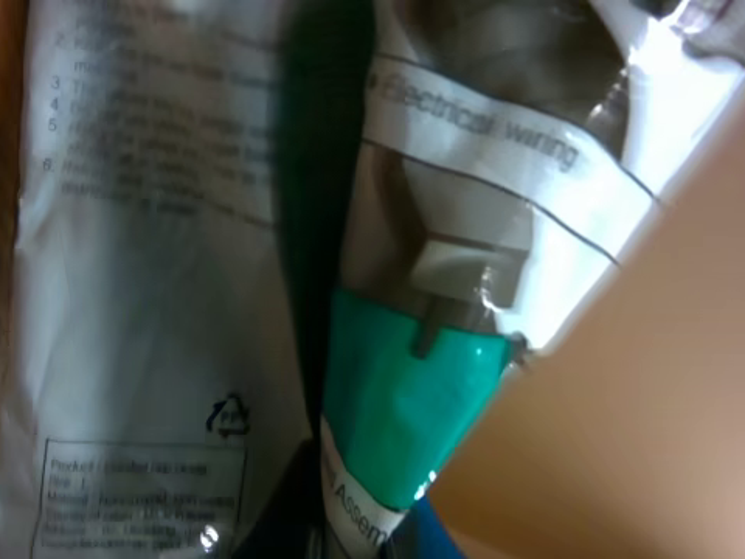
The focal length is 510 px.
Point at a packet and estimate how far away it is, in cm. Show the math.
Pixel: (154, 432)
Endpoints: (16, 279), (281, 279)
Size in the image = 281 − 16 = 265 px
True size ≈ 5.3 cm
Distance from the camera = focal length × true size ÷ size in the image = 510 × 5.3 ÷ 265 = 10.2 cm
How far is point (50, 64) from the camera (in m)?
0.09
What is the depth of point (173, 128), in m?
0.10
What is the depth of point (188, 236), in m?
0.10
